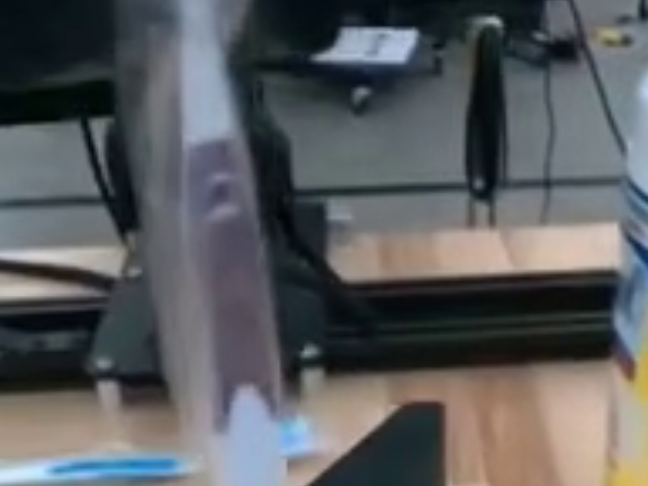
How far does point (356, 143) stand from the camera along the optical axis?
11.173 feet

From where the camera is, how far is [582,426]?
54.4 centimetres

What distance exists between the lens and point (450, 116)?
358.9 cm

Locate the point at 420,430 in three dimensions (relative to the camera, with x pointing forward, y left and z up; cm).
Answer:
(9.7, -0.9, -1.7)

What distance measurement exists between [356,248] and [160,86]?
573 mm

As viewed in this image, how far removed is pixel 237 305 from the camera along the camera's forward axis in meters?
0.18

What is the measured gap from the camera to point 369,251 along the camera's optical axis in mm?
733

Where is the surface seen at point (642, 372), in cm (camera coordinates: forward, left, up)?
(37.9, -11.4, -4.6)

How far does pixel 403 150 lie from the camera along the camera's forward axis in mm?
3363

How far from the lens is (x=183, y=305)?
0.597 feet

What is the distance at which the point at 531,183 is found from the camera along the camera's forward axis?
9.812ft

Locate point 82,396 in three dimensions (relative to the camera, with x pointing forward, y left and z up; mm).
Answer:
(602, 125, -82)

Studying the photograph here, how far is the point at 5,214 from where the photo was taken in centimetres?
280.2
